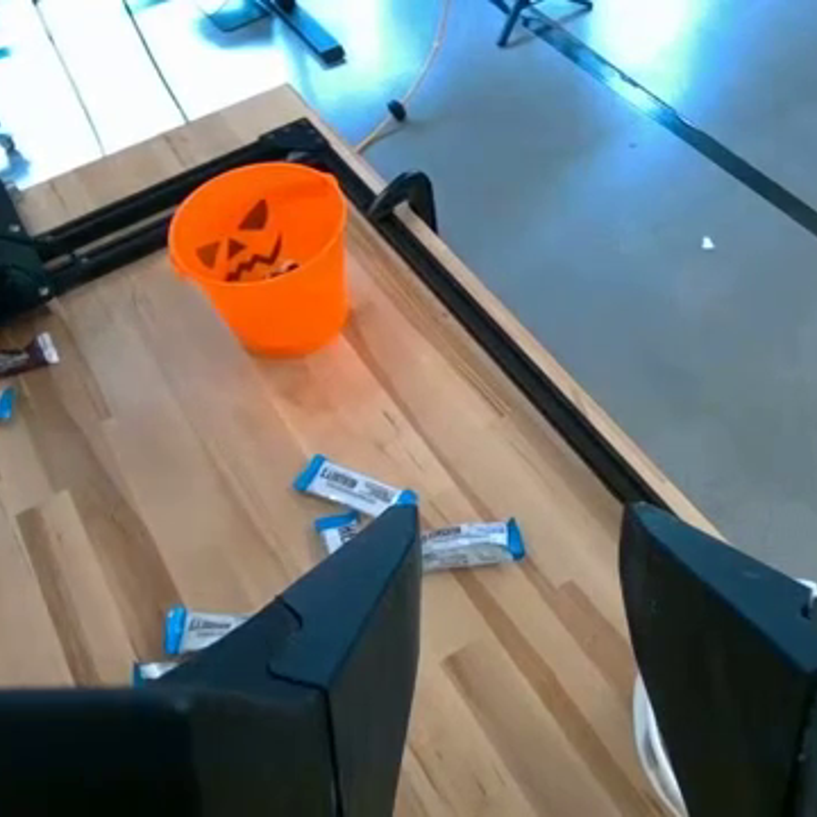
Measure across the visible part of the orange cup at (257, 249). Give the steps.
Physical span ≈ 16.8 cm
Edge pixels: (255, 164), (260, 352)
Span in the image = √((260 - 255)² + (352 - 164)²) = 188 px
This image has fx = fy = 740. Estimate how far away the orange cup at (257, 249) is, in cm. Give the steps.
Distance = focal length × physical span / span in the image = 740 × 16.8 / 188 = 66.1 cm
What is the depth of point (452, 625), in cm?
53.1
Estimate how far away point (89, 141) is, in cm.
228.4
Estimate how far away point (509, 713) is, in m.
0.495
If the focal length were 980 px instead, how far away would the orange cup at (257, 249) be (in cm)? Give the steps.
Distance = focal length × physical span / span in the image = 980 × 16.8 / 188 = 87.6 cm
